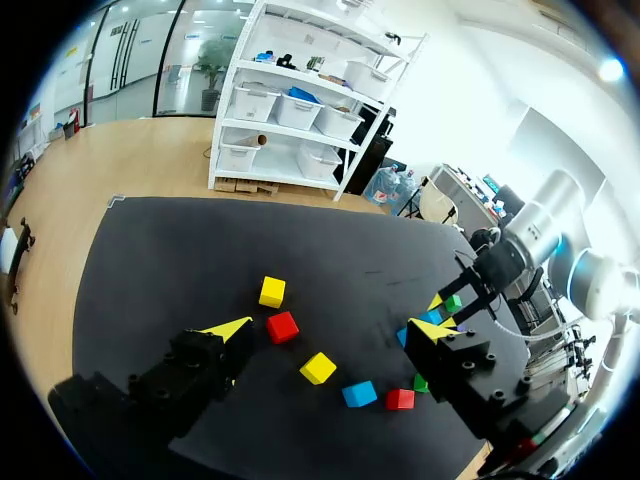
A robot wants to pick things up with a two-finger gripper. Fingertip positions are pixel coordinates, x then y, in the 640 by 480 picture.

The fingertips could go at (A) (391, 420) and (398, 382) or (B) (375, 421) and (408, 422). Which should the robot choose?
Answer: A

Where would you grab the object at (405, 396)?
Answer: [[393, 422], [398, 380]]

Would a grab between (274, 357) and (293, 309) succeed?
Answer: Yes

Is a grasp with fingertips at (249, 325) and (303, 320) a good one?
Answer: Yes

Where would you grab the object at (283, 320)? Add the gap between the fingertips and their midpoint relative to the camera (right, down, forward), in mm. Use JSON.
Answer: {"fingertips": [[254, 332], [304, 333]], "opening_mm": 68, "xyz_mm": [-65, 117, 255]}

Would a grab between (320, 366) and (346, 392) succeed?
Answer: No

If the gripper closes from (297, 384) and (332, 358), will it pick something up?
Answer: Yes

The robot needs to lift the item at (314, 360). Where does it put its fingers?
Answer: [[301, 355], [328, 383]]

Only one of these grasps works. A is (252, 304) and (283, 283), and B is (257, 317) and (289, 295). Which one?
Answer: A

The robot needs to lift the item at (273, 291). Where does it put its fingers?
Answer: [[253, 291], [287, 300]]

